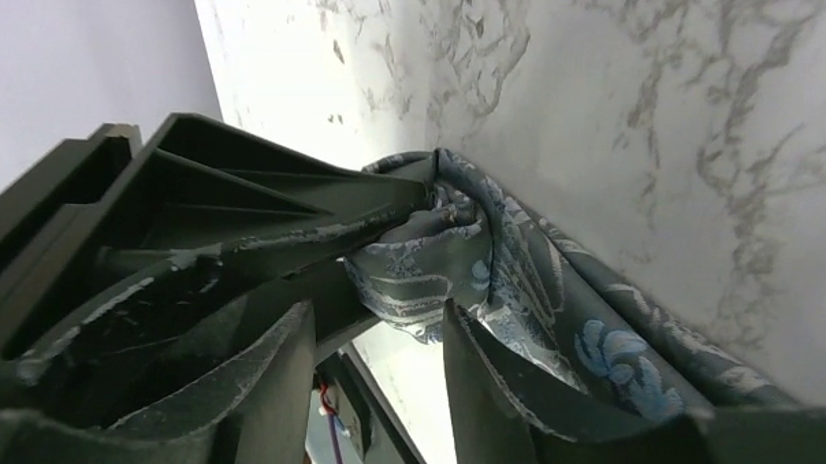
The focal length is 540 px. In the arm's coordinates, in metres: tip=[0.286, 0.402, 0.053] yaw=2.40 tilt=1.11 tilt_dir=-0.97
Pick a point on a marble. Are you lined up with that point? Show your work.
Marble: pixel (621, 60)
Spot straight below the gripper: (463, 281)
Offset right in the image: about 0.026 m
Offset up in the image: about 0.072 m
Image right, in the arm's axes = (cos(yaw), sin(yaw)) = (cos(2.40), sin(2.40)) = (-0.737, 0.675)
Image up, in the arm's axes = (-sin(yaw), cos(yaw)) = (-0.675, -0.737)
Move = offset right * image right + offset up * image up = 0.026 * (-0.737, 0.675) + 0.072 * (-0.675, -0.737) = (-0.068, -0.036) m
New position = tip + move = (0.286, 0.402) + (-0.068, -0.036) = (0.218, 0.366) m
Distance to move = sqrt((-0.068)^2 + (-0.036)^2) = 0.077 m
Lined up (within 0.02 m)? 0.077 >= 0.02, so no
